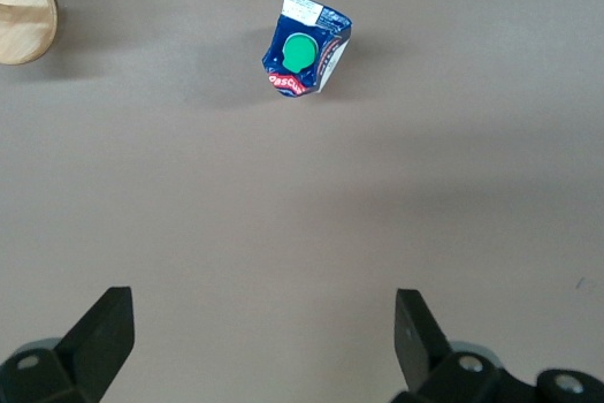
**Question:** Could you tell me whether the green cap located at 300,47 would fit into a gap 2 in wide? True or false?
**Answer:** true

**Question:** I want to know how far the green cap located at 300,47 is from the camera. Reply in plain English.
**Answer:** From the viewpoint of this photo, the green cap located at 300,47 is 16.8 in away.

